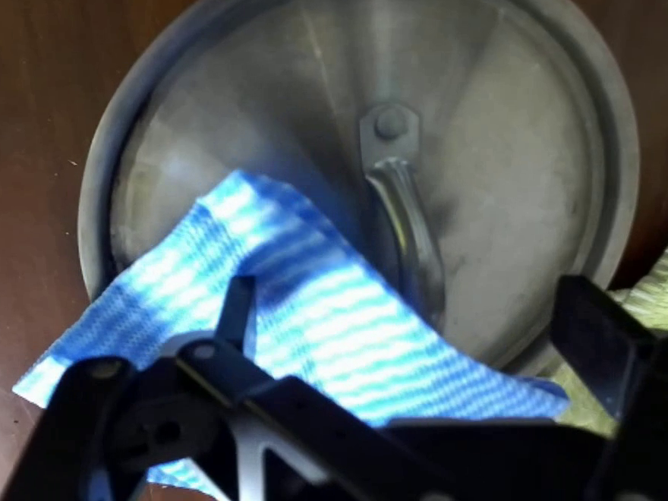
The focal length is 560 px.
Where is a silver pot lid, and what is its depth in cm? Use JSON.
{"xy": [330, 36], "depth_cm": 16.4}
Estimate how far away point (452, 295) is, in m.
0.201
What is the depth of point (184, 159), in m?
0.176
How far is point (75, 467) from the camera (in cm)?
8.3
